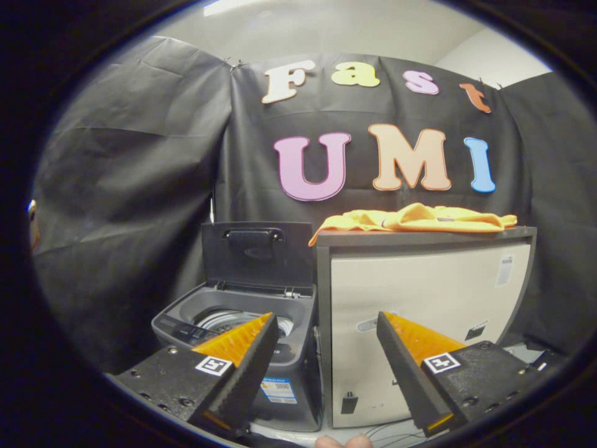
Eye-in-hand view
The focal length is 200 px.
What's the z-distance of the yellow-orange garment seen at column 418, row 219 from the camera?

22.6 cm

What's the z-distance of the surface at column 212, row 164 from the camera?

75.5 cm

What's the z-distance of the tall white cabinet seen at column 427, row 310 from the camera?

20.6 cm

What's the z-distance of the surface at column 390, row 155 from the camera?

68.8 cm

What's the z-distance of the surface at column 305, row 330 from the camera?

36.9 cm

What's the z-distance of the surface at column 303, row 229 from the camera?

54.3 cm

